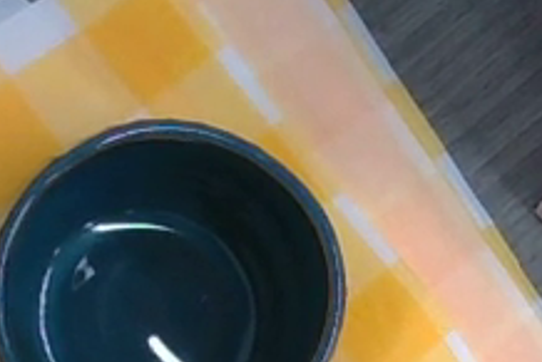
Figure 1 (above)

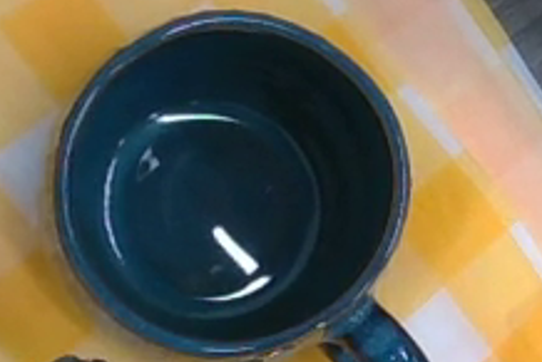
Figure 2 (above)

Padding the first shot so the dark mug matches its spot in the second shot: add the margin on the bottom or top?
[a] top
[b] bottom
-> b
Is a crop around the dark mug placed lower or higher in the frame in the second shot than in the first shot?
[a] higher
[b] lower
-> a
